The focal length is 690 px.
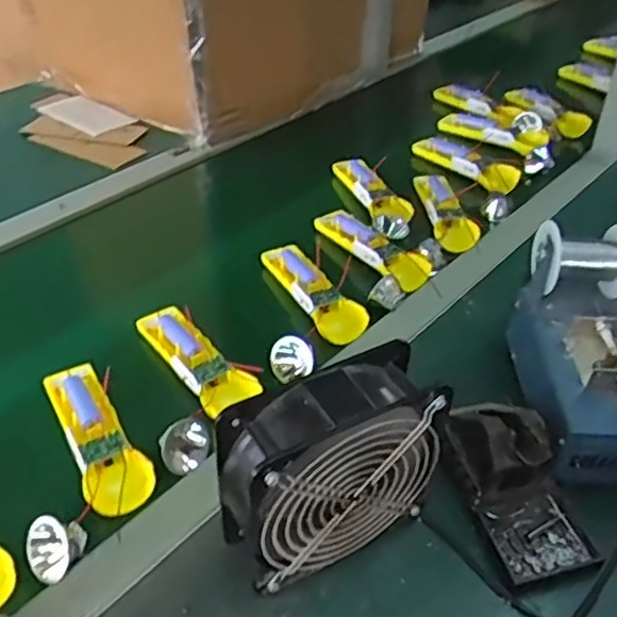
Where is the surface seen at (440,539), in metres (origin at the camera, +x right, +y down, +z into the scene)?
(0.098, 0.171, 0.509)

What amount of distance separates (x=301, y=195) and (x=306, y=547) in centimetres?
61.6

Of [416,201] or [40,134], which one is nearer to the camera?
[416,201]

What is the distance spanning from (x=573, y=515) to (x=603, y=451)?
0.175 ft

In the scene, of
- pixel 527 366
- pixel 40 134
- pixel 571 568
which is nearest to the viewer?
pixel 571 568

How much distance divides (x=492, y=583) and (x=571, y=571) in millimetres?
55

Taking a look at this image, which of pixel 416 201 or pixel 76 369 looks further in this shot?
pixel 416 201

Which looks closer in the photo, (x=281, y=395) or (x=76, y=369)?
(x=281, y=395)

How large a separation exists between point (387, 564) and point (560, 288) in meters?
0.268

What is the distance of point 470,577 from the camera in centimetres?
48.8

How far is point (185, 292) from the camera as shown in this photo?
102.4 centimetres

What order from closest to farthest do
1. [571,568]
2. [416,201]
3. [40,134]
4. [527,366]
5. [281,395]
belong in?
[281,395] → [571,568] → [527,366] → [416,201] → [40,134]

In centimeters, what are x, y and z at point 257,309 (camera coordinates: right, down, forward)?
(-7.3, 0.1, 99.6)

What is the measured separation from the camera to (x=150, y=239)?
1004 millimetres

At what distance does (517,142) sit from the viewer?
0.822m

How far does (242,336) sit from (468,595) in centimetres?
60.0

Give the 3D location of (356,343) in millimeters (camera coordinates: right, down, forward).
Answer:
(47, 33, 666)

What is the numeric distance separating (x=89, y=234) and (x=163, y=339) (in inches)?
17.36

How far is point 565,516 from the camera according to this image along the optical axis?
0.509m

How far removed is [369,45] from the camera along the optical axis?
35.93 inches

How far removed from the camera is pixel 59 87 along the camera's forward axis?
995 millimetres

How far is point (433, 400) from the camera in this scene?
0.437 m

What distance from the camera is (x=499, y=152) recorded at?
84.6 cm
